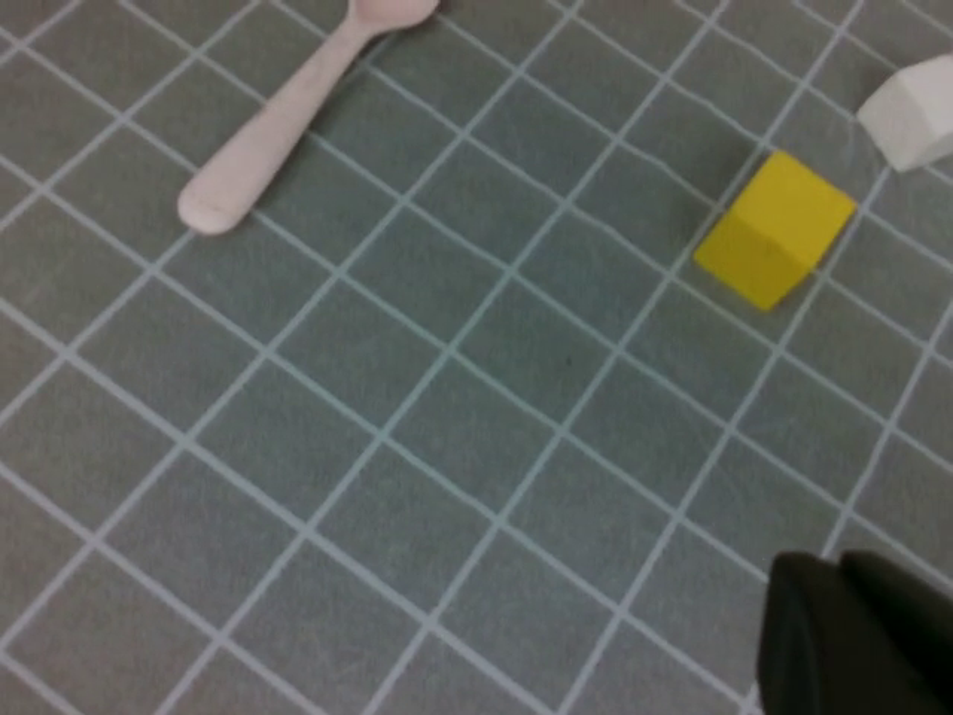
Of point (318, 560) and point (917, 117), point (917, 117) is higher.
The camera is 0.294 m above the table.
